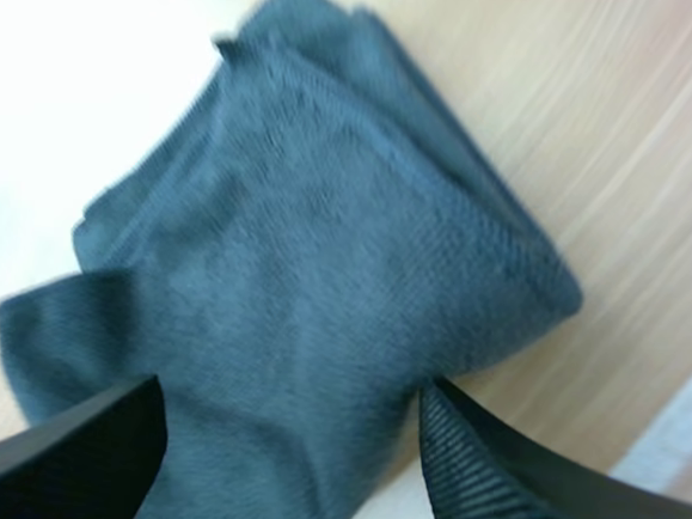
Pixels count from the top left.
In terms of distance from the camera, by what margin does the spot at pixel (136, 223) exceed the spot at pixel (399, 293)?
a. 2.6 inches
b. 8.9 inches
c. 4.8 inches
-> a
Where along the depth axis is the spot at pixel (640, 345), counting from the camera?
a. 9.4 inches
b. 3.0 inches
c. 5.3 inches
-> c
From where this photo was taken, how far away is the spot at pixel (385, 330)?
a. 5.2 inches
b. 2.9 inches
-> a
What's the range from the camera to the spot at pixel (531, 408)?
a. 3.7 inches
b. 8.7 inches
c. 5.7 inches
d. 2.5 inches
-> c
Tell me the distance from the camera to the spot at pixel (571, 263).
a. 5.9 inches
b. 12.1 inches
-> a
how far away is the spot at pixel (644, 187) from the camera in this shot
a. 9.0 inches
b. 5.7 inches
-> b
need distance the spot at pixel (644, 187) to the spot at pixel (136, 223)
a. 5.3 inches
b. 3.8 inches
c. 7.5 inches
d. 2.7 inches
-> c
